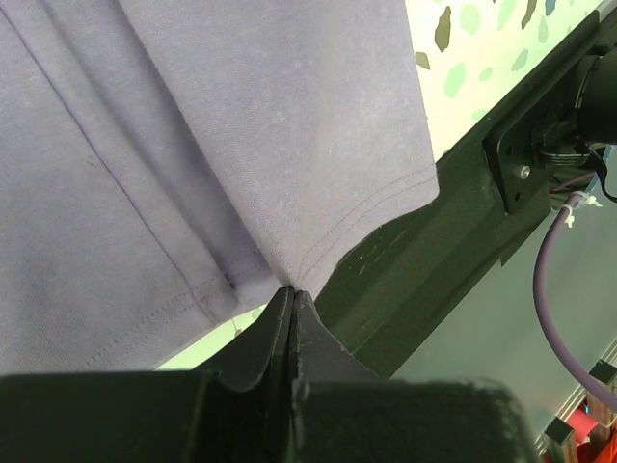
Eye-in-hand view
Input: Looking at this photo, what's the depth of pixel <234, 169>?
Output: approx. 0.144 m
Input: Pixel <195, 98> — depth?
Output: approx. 0.132 m
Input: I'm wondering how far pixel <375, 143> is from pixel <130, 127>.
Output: approx. 0.107 m
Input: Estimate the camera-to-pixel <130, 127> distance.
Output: approx. 0.131 m
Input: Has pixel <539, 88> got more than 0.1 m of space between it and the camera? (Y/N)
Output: Y
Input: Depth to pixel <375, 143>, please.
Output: approx. 0.181 m
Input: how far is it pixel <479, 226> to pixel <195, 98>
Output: approx. 0.209 m
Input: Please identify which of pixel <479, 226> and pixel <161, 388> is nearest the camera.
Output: pixel <161, 388>
